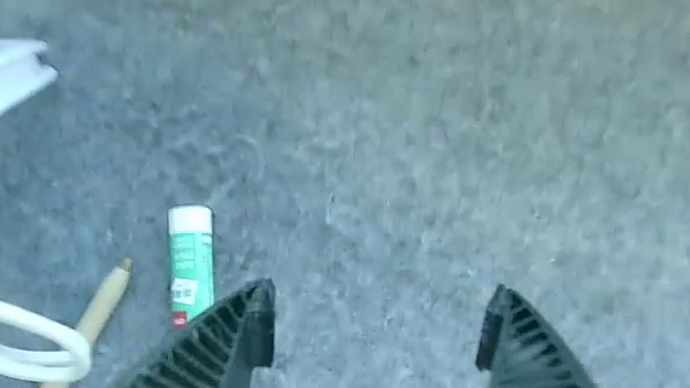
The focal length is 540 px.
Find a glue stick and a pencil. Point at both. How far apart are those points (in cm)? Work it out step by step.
Glue stick: at (191, 264), depth ≈ 24.7 cm
Pencil: at (104, 302), depth ≈ 25.3 cm
Difference in the image plane ≈ 4.6 cm
Depth difference = 25.3 - 24.7 = 0.6 cm
Total distance = √(difference in the image plane² + depth difference²) = √(4.6² + 0.6²) = 4.6 cm
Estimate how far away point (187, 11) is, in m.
0.294
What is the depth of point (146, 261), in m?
0.265
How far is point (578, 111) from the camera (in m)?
0.276
